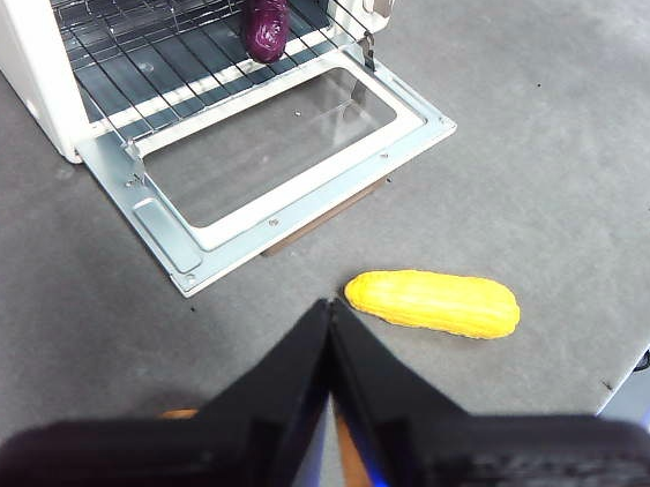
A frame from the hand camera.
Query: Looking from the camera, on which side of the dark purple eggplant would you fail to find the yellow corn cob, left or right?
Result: Left
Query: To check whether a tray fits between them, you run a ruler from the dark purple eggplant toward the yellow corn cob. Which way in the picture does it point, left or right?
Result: Right
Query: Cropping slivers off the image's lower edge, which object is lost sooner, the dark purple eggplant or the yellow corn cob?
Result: The yellow corn cob
